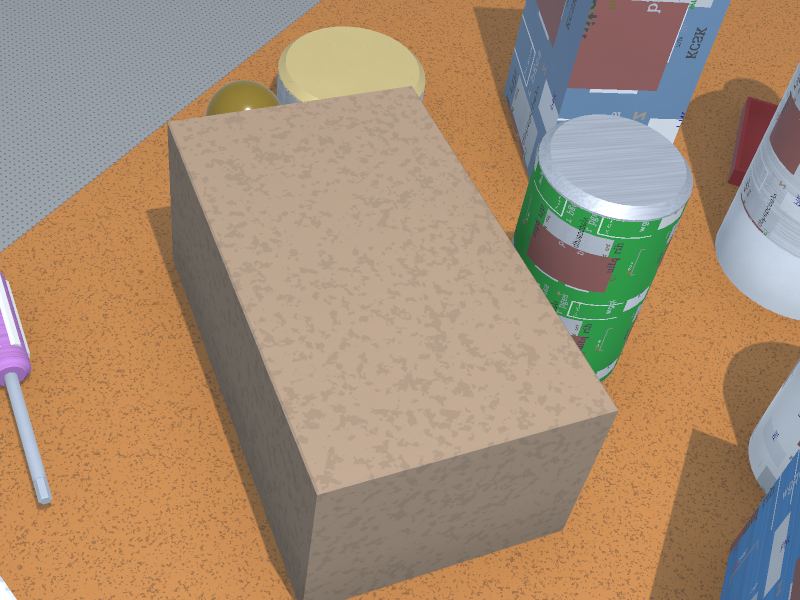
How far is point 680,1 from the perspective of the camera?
521mm

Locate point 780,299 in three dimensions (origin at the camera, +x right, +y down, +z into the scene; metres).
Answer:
(0.201, 0.000, 0.565)

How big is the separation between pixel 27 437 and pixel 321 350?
14.0 cm

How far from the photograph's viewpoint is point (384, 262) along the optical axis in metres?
0.435

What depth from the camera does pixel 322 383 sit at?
15.34 inches

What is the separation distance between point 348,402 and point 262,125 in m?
0.157

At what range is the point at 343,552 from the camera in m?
0.398

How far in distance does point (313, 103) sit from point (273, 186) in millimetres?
61

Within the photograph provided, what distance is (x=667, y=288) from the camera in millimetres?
574

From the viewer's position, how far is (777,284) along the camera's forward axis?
1.837 ft

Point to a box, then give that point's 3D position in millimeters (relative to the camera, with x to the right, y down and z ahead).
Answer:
[376, 341], at (-9, 16, 406)

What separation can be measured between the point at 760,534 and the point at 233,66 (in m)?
1.673

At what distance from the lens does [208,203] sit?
0.445m

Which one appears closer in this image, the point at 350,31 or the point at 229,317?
the point at 229,317

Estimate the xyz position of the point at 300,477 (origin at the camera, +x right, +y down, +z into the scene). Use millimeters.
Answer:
(-35, 62, 377)

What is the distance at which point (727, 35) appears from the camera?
751 mm

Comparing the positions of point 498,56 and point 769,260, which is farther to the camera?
point 498,56
